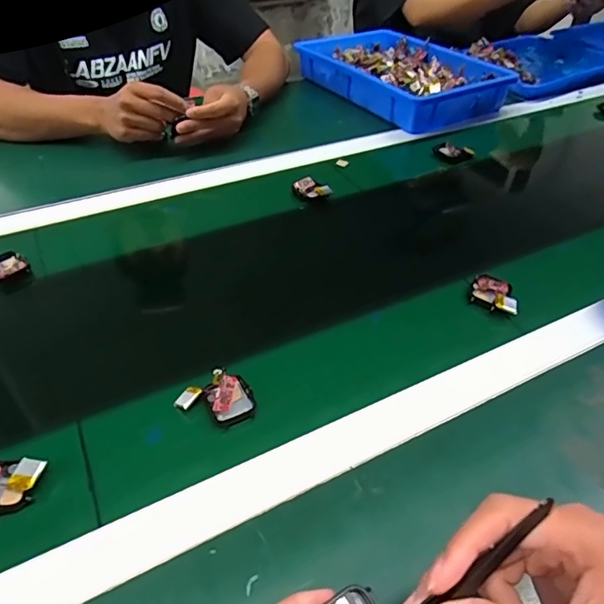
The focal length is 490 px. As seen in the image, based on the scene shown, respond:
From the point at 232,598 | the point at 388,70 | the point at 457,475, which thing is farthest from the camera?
the point at 388,70

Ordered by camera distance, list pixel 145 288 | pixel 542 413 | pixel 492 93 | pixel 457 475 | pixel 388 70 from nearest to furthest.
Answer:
1. pixel 457 475
2. pixel 542 413
3. pixel 492 93
4. pixel 388 70
5. pixel 145 288

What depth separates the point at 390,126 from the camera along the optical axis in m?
0.835

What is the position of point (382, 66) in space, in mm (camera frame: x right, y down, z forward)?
(154, -453, 940)

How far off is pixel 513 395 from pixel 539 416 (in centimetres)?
2.6

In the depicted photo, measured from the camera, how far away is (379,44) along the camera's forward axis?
40.54 inches

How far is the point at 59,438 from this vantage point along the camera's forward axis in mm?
387

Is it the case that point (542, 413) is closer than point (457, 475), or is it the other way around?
point (457, 475)

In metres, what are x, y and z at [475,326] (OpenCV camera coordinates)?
(0.180, 0.026, 0.507)

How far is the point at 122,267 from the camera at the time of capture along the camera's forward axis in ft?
3.628

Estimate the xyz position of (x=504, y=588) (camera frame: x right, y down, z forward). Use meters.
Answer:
(0.103, 0.145, 0.247)

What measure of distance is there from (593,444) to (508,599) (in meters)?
0.192

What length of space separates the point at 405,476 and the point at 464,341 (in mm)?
188

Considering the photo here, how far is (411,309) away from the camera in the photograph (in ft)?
1.641

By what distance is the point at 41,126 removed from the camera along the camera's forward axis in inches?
28.66

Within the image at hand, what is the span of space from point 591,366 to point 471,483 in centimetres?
18.0

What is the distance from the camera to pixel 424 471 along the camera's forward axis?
366 mm

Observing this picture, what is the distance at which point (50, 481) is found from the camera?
0.361m

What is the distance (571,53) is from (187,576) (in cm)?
125.4

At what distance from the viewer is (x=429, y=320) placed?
0.504 meters

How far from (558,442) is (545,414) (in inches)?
0.96

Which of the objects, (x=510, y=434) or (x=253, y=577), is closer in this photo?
(x=253, y=577)

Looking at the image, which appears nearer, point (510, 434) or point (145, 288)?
point (510, 434)
